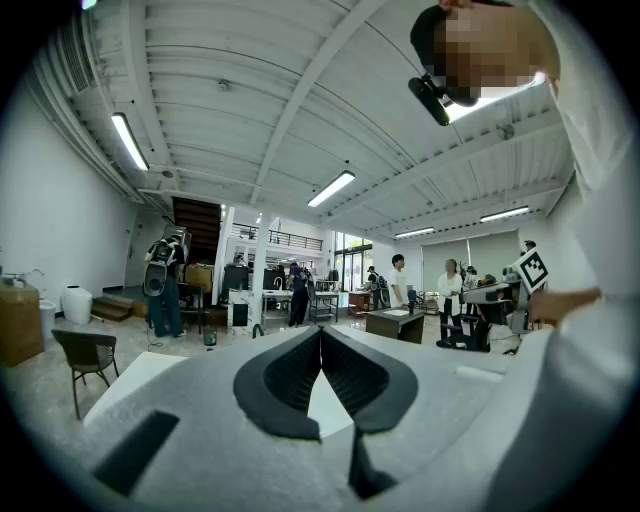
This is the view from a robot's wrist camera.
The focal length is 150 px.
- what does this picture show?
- a fisheye view from a gripper with dark fingers, looking out over a bright workshop-like room with several people in it.
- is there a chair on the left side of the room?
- yes, a dark brown one
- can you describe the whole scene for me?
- it's a wide fisheye view of a big white room with a beamed metal ceiling and long lights, seen past a pair of dark gripper fingers. several people are standing around the room among tables and equipment, and someone in a dark cap leans in close at the upper right with their face pixelated. there's a brown chair on the left and a black and white square marker on the right.
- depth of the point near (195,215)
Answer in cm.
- 317 centimeters
